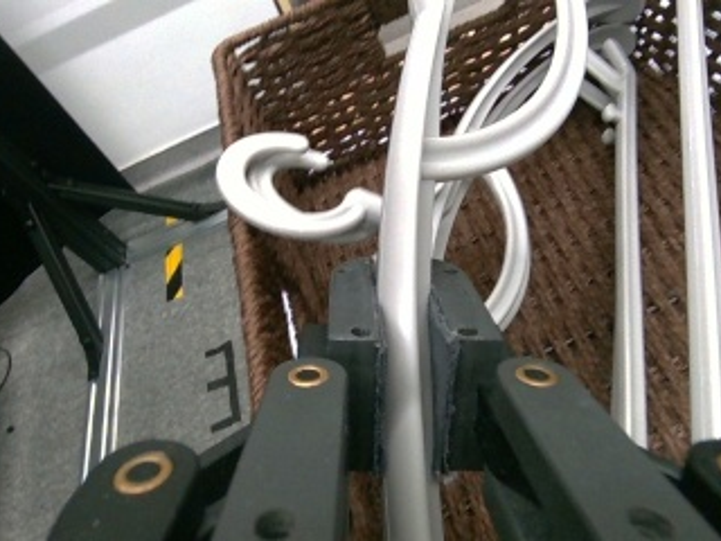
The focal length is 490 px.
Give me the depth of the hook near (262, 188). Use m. 0.21
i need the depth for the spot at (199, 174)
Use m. 1.46
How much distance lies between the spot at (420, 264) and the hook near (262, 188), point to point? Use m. 0.12
